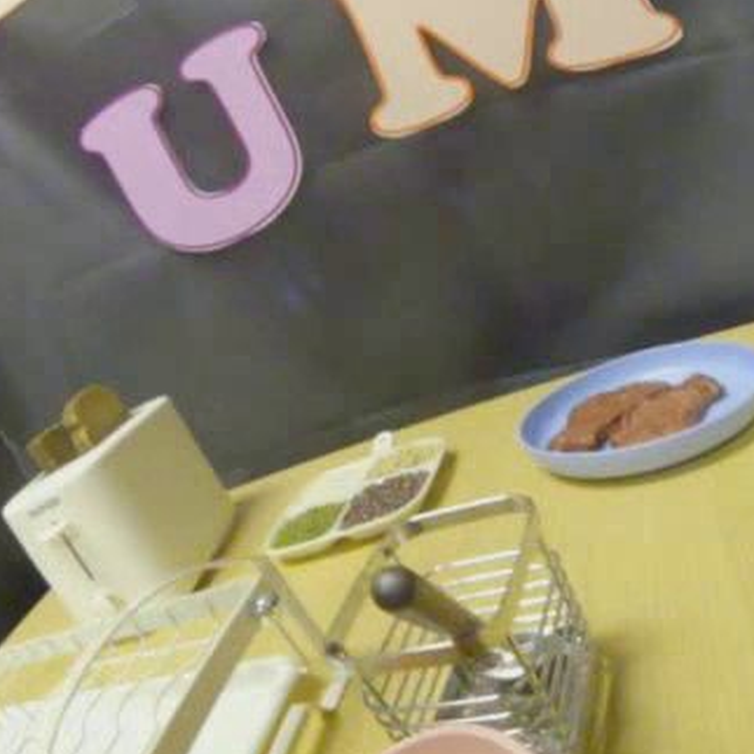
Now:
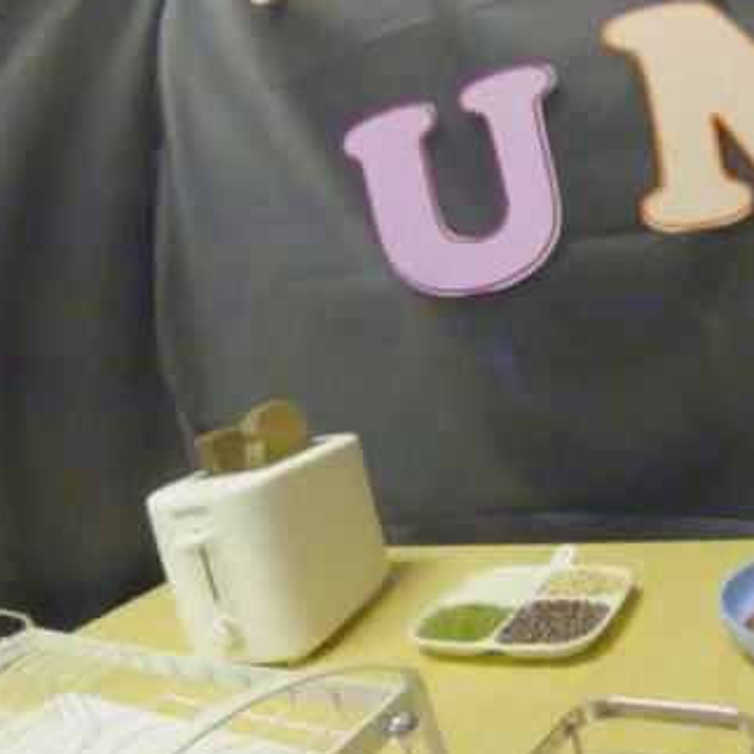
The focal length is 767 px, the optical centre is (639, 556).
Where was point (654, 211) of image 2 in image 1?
[382, 122]
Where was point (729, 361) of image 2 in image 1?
[481, 237]
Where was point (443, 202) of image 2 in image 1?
[187, 167]
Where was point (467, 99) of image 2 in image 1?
[186, 70]
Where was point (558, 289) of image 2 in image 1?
[314, 213]
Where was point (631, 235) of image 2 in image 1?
[367, 149]
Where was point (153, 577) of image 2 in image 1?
[33, 583]
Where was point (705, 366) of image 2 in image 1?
[461, 247]
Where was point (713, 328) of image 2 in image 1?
[458, 212]
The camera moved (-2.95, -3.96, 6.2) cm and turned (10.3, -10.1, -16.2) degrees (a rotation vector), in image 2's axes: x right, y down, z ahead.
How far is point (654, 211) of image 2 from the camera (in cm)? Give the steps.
Same point in image 1: (382, 122)
Lens distortion: too large to triangulate
Estimated depth ≈ 75.0 cm
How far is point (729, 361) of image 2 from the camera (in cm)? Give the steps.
Same point in image 1: (481, 237)
Lens distortion: too large to triangulate
Estimated depth ≈ 79.3 cm
